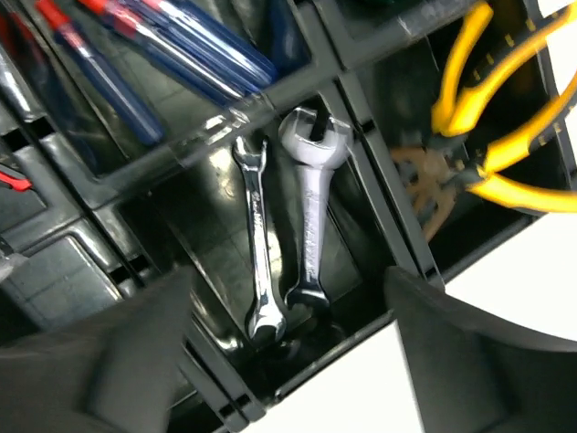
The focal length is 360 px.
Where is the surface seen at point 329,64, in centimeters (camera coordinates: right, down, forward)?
(1.7, -6.4, 15.0)

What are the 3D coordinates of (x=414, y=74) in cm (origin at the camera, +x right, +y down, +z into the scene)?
(8.8, -9.9, 24.8)

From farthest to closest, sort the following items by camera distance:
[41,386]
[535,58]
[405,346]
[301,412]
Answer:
[301,412] → [535,58] → [405,346] → [41,386]

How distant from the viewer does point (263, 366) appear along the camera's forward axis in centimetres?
24.6

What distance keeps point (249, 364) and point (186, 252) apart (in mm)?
91

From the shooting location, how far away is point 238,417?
0.600 ft

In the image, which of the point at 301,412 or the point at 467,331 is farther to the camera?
the point at 301,412

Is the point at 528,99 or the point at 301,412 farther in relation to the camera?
the point at 301,412

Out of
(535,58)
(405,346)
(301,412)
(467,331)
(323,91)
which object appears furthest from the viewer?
(301,412)

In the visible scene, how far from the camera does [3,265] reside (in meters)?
0.134

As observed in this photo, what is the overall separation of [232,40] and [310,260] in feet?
0.451

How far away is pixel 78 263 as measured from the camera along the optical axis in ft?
0.707

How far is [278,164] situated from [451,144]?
0.105m

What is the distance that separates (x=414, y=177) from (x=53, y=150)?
186 mm

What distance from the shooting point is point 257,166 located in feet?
0.767

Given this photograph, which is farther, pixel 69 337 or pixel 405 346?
pixel 405 346

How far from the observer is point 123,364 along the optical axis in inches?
3.63

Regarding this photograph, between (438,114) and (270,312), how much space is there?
16.8cm

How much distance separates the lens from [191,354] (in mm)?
169

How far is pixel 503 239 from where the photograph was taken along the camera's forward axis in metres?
0.251

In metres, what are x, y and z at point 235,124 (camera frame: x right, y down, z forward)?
(-0.022, -0.037, 0.147)

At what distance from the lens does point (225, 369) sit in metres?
0.174

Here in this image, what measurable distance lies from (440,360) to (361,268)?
0.164m
